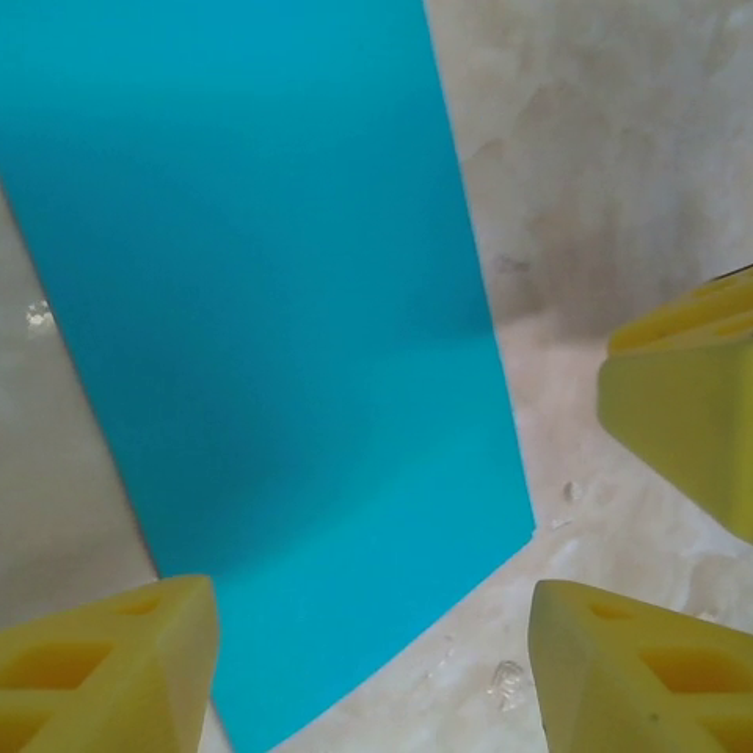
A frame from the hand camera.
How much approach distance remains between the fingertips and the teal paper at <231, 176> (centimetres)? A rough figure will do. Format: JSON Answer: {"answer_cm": 5}
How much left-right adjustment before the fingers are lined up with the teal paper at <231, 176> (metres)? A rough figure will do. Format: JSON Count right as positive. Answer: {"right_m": -0.03}
